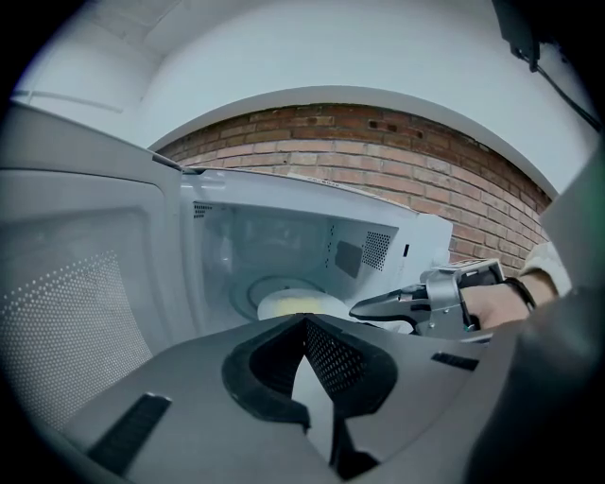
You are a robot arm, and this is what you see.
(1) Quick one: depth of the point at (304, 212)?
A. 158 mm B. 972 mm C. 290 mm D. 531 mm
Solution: A
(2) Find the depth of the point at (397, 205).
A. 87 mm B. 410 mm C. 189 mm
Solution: C
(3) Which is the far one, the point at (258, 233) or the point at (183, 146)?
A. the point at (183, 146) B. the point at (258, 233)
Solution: A
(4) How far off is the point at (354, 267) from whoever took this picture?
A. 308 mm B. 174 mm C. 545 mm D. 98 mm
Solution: A
